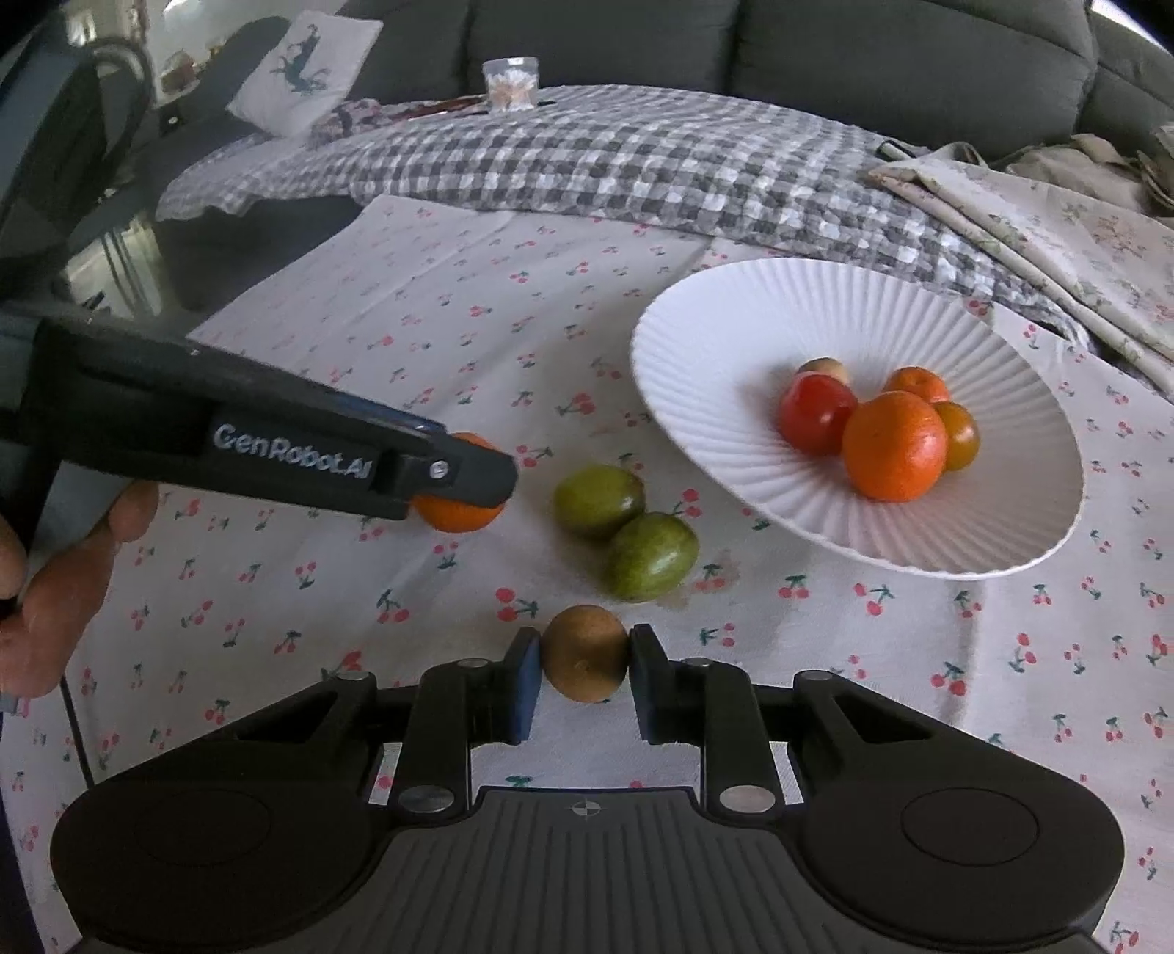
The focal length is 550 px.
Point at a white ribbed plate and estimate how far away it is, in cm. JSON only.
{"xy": [742, 309], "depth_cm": 26.2}
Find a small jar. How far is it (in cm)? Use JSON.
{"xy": [511, 81], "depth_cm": 54.7}
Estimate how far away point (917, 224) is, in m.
0.320
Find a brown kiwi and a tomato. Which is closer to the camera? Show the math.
Brown kiwi: pixel (585, 663), depth: about 12.5 cm
Tomato: pixel (817, 413), depth: about 20.5 cm
Comparison: 12.5 < 20.5
Closer: brown kiwi
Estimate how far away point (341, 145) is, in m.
0.625
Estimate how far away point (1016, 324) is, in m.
0.265
